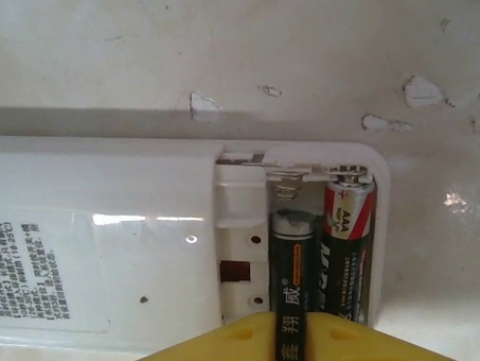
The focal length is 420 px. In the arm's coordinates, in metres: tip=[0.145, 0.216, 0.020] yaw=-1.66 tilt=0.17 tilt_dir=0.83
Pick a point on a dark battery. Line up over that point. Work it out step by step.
Dark battery: at (292, 287)
Spot straight below the gripper: (293, 332)
Error right in the image ~ 0.000 m
Error up in the image ~ 0.011 m
Image right, in the arm's axes = (cos(yaw), sin(yaw)) = (cos(-1.66), sin(-1.66)) = (-0.089, -0.996)
Image up, in the arm's axes = (-sin(yaw), cos(yaw)) = (0.996, -0.089)
Move = error right * image right + error up * image up = 0.000 * (-0.089, -0.996) + 0.011 * (0.996, -0.089) = (0.011, -0.001) m
New position = tip + move = (0.145, 0.216) + (0.011, -0.001) = (0.156, 0.215) m
Length of the move = sqrt(0.011**2 + (-0.001)**2) = 0.011 m
Lined up already (within 0.02 m)? 0.011 < 0.02, so yes
